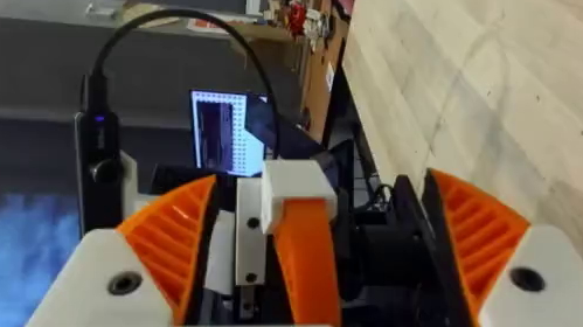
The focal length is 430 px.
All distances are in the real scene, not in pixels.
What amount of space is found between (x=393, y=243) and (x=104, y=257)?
33.4 centimetres

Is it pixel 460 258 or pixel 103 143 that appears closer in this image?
pixel 460 258

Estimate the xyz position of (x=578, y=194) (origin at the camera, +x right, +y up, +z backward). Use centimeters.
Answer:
(17.0, -1.8, -24.3)

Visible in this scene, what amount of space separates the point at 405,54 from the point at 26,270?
2.470m

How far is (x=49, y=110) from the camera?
2.883 metres

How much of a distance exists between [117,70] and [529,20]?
3.130 m

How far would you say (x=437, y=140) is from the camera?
42.9 centimetres

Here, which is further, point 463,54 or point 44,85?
point 44,85

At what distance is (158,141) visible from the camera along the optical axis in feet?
9.865

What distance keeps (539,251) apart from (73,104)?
323.0 centimetres

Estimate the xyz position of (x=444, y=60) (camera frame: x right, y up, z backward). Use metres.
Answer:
(0.154, 0.104, -0.423)

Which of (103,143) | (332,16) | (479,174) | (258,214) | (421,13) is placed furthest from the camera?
(332,16)

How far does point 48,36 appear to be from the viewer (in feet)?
10.029

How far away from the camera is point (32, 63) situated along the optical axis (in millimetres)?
2964

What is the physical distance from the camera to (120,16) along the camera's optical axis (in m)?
3.583

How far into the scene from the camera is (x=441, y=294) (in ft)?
1.272

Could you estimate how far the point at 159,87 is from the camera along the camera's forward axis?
306.7 centimetres

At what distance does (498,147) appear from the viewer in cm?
32.5

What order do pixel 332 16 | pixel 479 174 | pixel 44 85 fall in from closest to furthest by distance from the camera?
pixel 479 174 < pixel 332 16 < pixel 44 85

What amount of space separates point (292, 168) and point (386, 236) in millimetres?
248

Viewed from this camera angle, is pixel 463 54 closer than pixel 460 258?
No

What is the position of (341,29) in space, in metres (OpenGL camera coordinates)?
(0.152, 0.405, -1.288)

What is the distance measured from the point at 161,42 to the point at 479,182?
3140mm
